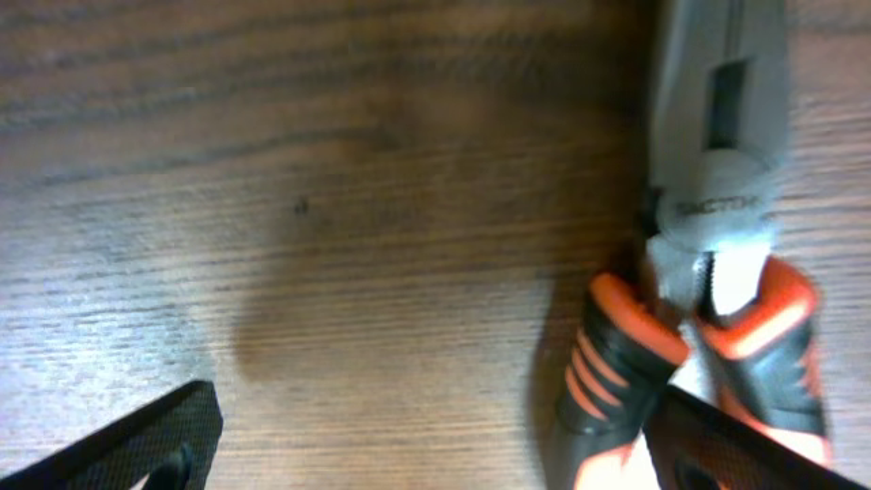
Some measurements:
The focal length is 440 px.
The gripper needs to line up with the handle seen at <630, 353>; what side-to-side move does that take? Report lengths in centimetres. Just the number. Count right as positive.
3.4

